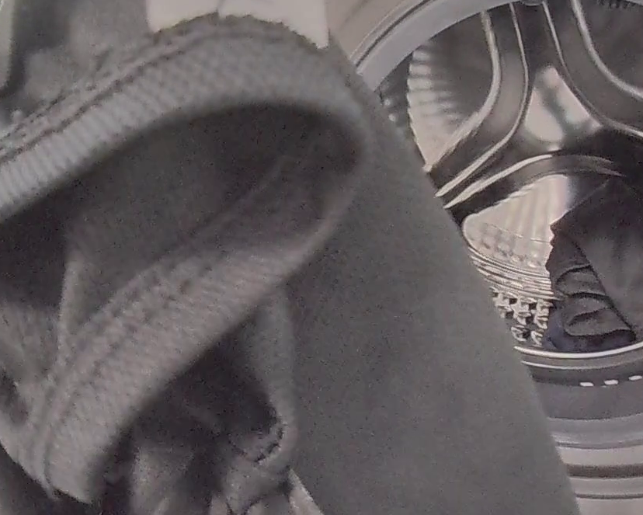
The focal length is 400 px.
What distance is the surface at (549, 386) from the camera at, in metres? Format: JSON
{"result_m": 0.328}
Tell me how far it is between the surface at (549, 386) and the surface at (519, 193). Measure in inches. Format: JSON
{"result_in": 10.5}
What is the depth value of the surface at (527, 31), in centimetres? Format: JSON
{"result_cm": 38.0}
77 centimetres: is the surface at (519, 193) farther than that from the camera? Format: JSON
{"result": false}
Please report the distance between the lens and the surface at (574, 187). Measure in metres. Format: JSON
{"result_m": 0.454}
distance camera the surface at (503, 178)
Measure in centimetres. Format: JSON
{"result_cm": 50.7}
